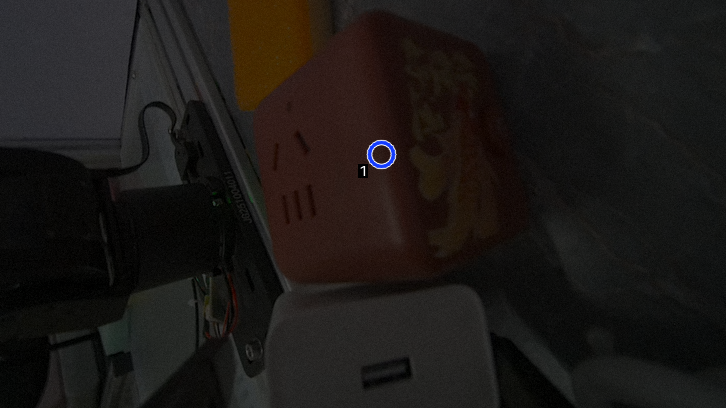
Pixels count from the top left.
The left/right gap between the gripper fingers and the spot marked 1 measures 0.5 cm to the right.
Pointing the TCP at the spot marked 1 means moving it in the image up.
